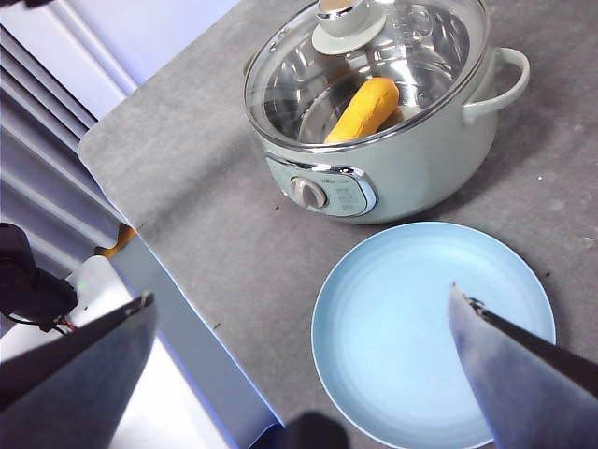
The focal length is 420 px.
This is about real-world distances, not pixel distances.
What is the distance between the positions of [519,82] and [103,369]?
36.1 cm

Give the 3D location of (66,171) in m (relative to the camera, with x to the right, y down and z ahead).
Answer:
(-0.867, -0.187, 1.532)

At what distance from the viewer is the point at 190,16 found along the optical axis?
140.6 cm

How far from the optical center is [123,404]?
0.05 meters

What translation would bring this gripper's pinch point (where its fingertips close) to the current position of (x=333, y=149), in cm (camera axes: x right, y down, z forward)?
(2.3, -8.9, 22.4)

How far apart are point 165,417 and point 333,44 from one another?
1.295ft

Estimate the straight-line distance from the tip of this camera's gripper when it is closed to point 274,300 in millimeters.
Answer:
328

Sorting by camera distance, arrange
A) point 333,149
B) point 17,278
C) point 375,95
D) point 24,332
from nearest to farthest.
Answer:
point 333,149 < point 375,95 < point 17,278 < point 24,332

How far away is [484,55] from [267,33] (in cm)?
51.7

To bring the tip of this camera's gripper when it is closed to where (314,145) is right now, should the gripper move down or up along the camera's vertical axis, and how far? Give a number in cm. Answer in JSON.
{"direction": "up", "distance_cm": 9.4}

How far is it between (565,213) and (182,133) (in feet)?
1.81

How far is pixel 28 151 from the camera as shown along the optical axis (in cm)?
141.2

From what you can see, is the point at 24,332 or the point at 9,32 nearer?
the point at 24,332

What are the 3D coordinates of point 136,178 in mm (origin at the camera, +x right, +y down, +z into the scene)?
(-267, -71, 665)

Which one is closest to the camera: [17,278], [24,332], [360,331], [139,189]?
[360,331]

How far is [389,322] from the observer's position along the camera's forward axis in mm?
393

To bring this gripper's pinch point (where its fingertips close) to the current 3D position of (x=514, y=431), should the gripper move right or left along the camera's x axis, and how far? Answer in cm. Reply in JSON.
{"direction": "right", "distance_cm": 2.7}

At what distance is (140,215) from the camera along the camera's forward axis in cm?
60.9

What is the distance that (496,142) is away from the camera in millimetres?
466

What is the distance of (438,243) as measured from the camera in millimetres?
411

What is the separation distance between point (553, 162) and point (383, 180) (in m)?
0.19

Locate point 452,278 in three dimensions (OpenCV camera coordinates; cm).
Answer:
(13.7, 5.1, 39.5)

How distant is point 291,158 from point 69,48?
1250mm

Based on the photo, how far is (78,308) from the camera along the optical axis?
1.820ft

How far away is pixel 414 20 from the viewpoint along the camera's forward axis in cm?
44.2

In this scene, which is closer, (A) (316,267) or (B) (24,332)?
(A) (316,267)

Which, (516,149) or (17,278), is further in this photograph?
(17,278)
